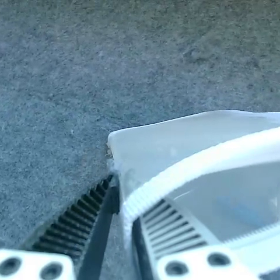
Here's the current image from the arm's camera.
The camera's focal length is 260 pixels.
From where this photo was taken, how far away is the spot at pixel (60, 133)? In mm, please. 315 millimeters
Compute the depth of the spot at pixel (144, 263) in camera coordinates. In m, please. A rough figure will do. 0.09 meters
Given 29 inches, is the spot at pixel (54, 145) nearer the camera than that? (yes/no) Yes
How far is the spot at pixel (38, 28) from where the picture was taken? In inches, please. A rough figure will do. 15 inches
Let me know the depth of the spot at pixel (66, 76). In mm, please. 341 millimeters
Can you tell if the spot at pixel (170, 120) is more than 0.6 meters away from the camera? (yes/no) No
